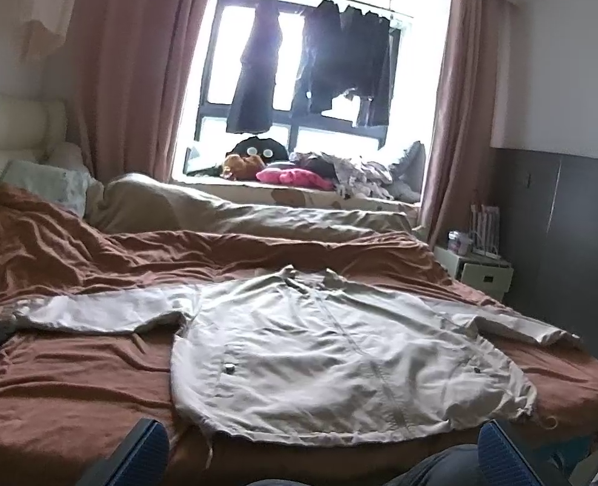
the surface at (228, 362) camera distance: 0.57 m
the surface at (279, 117) range from camera: 2.71 m
lens-to-surface at (454, 211) distance: 2.15 m
